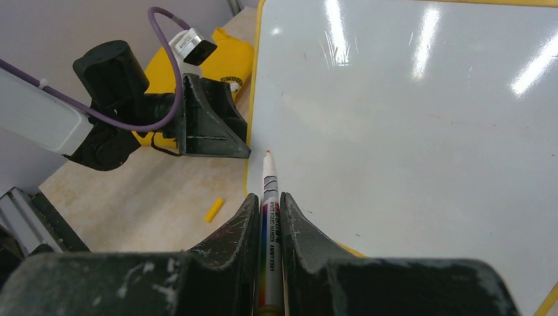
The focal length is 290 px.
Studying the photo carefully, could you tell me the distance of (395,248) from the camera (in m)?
0.316

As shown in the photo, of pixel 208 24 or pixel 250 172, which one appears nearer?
pixel 250 172

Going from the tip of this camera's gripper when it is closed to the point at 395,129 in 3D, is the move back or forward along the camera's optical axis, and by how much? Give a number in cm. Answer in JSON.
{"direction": "forward", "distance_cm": 13.1}

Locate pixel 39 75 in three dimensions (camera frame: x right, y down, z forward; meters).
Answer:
(-0.487, -0.172, 0.571)

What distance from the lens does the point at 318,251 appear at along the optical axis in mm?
76

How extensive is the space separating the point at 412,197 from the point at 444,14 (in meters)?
0.169

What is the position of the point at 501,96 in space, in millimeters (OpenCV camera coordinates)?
(180, -51, 227)

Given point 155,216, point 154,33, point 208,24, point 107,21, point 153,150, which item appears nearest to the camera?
point 155,216

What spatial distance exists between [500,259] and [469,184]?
0.254 ft

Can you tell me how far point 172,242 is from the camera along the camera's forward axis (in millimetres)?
443

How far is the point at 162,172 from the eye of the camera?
534 millimetres

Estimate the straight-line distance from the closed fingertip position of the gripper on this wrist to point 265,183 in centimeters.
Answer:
1.5

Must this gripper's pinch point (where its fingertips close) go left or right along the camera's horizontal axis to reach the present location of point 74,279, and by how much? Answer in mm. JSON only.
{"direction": "left", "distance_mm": 20}

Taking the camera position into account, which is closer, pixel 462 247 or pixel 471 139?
pixel 471 139

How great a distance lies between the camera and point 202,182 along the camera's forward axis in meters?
0.498

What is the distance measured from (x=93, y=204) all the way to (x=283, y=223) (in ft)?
1.795

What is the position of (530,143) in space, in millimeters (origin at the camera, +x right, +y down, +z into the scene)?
(202, -13, 225)

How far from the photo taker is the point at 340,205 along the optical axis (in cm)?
33.7

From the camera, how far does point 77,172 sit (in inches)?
23.30

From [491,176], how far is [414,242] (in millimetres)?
102

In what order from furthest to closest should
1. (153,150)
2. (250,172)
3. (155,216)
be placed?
1. (153,150)
2. (155,216)
3. (250,172)

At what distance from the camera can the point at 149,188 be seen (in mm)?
519

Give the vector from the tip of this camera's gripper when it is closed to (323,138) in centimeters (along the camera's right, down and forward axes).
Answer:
(5.4, -4.5, 17.5)

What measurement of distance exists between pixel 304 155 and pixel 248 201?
226 millimetres

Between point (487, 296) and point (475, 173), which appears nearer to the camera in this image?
point (487, 296)

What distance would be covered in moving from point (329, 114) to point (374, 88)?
5.4cm

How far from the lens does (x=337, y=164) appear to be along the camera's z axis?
0.324m
